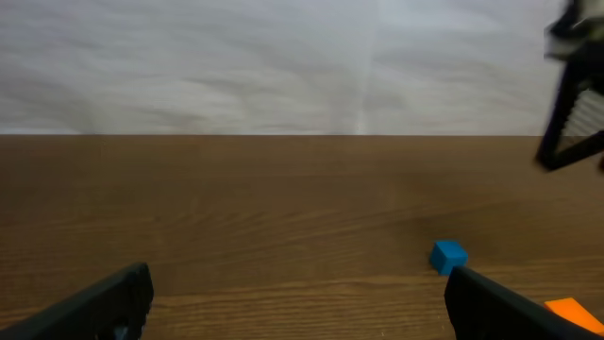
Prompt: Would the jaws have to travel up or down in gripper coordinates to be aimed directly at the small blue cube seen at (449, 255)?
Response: down

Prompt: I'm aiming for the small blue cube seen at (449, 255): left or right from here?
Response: right

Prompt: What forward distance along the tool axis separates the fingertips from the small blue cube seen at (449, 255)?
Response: about 19.3 cm

